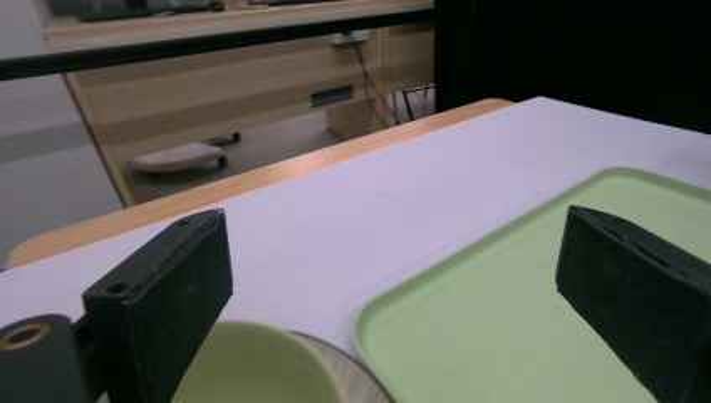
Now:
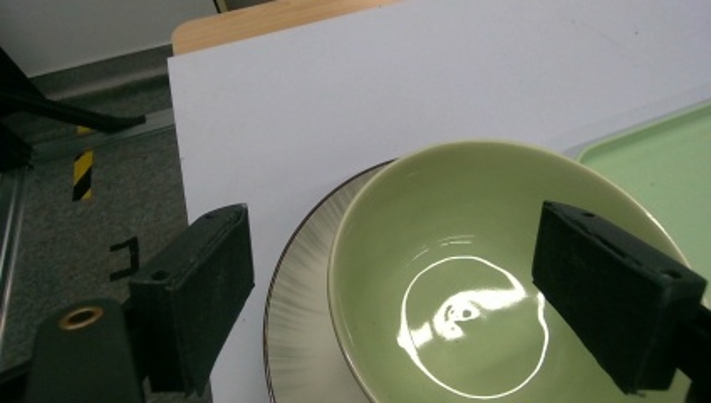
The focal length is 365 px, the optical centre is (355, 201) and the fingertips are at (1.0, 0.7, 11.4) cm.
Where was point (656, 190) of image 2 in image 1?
[433, 329]
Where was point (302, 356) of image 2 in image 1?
out of view
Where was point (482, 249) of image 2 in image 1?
out of view
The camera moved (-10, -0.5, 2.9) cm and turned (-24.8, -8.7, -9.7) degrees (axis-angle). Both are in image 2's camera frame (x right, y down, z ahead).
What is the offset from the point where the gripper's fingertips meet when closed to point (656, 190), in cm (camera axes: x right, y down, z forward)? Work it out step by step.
Same point in image 1: (433, 329)
Lens distortion: small
Without the rotation = (433, 329) rotated by (24.8, 8.7, 9.7) degrees = (478, 184)
Shift in x = 478 − 656 = -178 px
Pixels from centre = 478 − 355 = 123 px
Depth = (focal length × move right − pixels from centre × move ahead) ÷ shift = (365 × (-10) − 123 × 2.9) ÷ (-178) = (-3650 − 356.7) ÷ (-178) = -4006.7 ÷ (-178) = 22.5 cm
Right of the camera = (x − centre x) × depth ÷ focal length = (656 − 355) × 22.5 ÷ 365 = 18.6 cm
Down from the camera = (y − centre y) × depth ÷ focal length = (190 − 201) × 22.5 ÷ 365 = -0.7 cm
From the fingertips = (right, down, depth) − fingertips = (18.6, -0.7, 22.5) − (1.0, 0.7, 11.4) = (17.6, -1.4, 11.1) cm
Would closing now pinch that exact spot? no
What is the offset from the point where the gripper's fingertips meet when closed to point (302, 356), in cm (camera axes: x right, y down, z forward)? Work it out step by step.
Same point in image 1: out of view, so can't triangulate
Depth by eye ≈ 16.2 cm
Right of the camera = (x − centre x) × depth ÷ focal length = (302 − 355) × 16.2 ÷ 365 = -2.4 cm
Down from the camera = (y − centre y) × depth ÷ focal length = (356 − 201) × 16.2 ÷ 365 = 6.9 cm
From the fingertips = (right, down, depth) − fingertips = (-2.4, 6.9, 16.2) − (1.0, 0.7, 11.4) = (-3.4, 6.2, 4.8) cm
Would closing now pinch that exact spot? no
